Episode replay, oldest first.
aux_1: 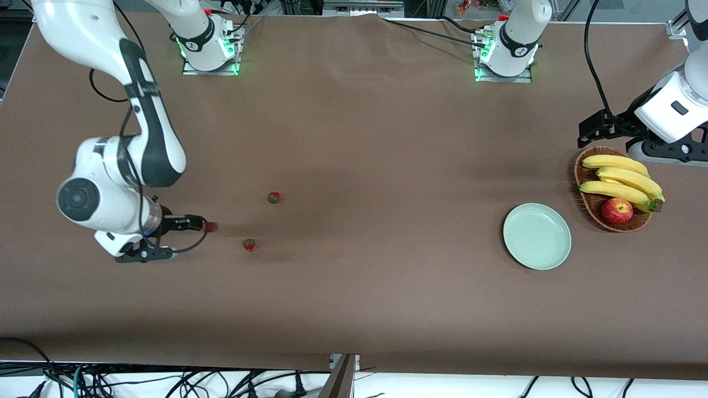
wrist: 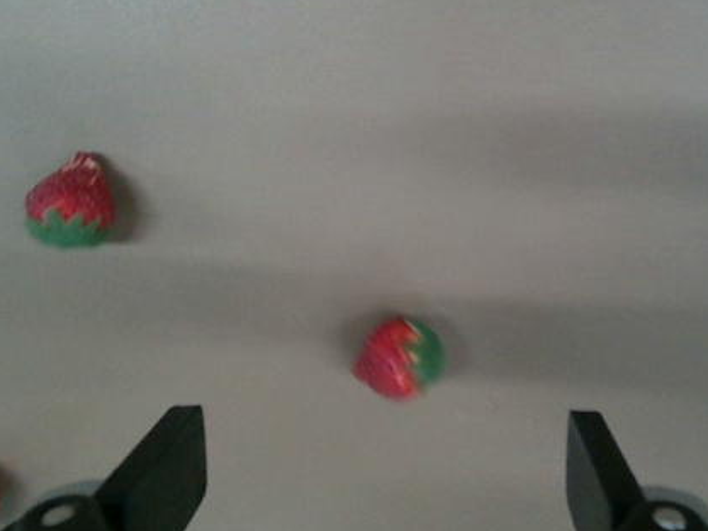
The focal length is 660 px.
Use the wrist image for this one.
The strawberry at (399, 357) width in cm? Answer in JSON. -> {"value_cm": 3.3}
